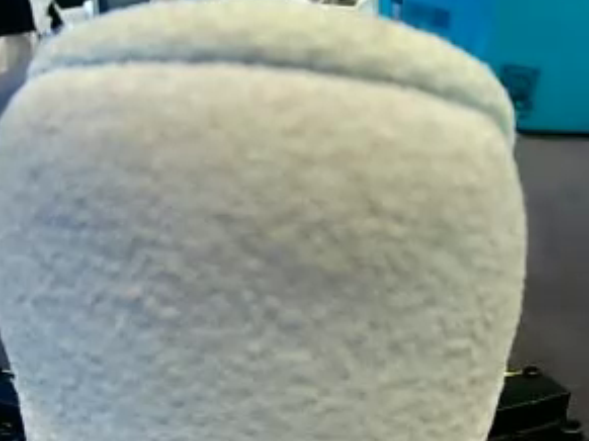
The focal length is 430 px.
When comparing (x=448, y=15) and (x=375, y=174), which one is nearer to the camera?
(x=375, y=174)

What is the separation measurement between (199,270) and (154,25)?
26 millimetres

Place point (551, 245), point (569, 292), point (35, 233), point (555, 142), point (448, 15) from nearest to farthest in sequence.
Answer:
point (35, 233), point (569, 292), point (551, 245), point (555, 142), point (448, 15)

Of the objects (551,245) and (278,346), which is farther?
(551,245)

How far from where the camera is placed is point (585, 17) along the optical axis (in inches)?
11.04

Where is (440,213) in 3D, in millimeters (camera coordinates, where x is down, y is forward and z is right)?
(-1, 42, 15)

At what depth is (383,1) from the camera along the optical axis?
55.7cm

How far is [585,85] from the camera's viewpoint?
0.318 m

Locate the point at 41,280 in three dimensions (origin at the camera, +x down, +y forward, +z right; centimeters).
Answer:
(0.7, 4.1, -2.8)

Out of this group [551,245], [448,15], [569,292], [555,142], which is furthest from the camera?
[448,15]

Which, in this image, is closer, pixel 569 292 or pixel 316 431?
pixel 316 431

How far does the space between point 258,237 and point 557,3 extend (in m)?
0.373

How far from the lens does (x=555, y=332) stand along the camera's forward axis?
15.4cm

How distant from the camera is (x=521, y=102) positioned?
32.6 cm

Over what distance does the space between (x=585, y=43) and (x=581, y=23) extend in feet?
0.065

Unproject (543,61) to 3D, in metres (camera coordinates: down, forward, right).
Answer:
(-0.132, 0.305, 0.218)

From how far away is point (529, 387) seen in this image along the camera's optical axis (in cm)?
7.0

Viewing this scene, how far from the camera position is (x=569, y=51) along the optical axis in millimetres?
299

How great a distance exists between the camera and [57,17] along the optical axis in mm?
3278

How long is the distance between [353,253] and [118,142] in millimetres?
25

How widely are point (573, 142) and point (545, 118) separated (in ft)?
0.123

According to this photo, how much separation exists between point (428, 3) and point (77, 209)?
0.465m

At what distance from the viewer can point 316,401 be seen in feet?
0.145
